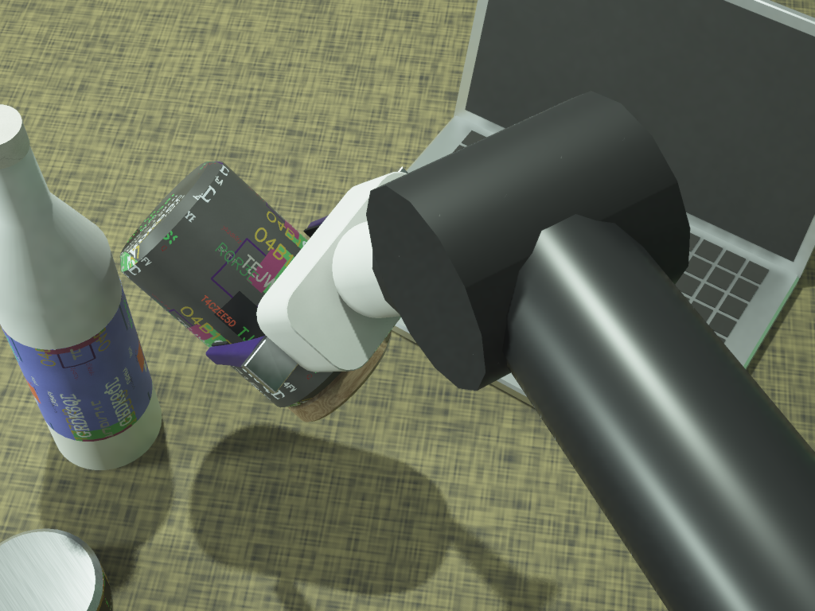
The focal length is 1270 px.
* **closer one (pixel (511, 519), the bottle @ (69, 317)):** bottle @ (69, 317)
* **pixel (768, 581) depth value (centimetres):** 34
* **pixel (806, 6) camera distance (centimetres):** 115
